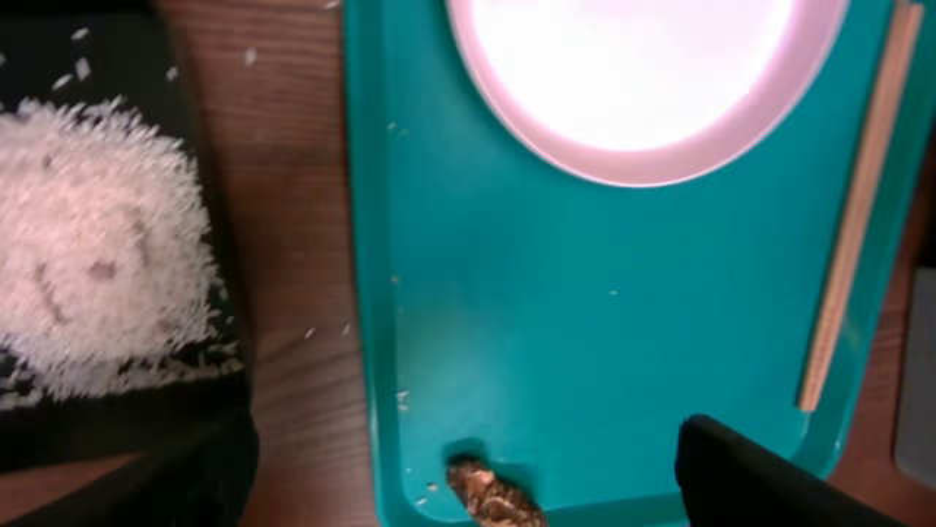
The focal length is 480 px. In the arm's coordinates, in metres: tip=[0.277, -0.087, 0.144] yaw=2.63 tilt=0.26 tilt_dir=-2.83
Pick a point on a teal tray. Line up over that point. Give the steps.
Teal tray: at (557, 372)
Where the gripper would land: (415, 253)
Gap right in the image ≈ 0.079 m
Gap up in the image ≈ -0.074 m
Image right, in the arm's axes = (cos(yaw), sin(yaw)) = (cos(2.63), sin(2.63)) = (-0.872, 0.490)
Image up, in the arm's axes = (-sin(yaw), cos(yaw)) = (-0.490, -0.872)
Move = gap right · image right + gap up · image up = 0.079 · (-0.872, 0.490) + (-0.074) · (-0.490, -0.872) = (-0.033, 0.103) m
New position = tip + move = (0.277, -0.087) + (-0.033, 0.103) = (0.244, 0.016) m
Length of the move = √((-0.033)² + 0.103²) = 0.108 m
Lined up before moving (within 0.02 m)? 0.108 ≥ 0.02, so no
